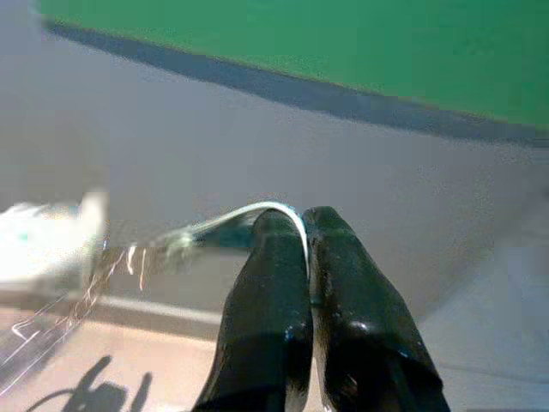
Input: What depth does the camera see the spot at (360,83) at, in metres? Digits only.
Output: 0.333
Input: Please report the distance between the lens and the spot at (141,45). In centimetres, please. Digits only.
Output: 34.0
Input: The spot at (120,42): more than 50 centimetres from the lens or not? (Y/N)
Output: N.
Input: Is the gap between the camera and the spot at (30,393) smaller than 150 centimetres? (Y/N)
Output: Y.
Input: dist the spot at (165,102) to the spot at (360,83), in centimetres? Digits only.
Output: 20.9
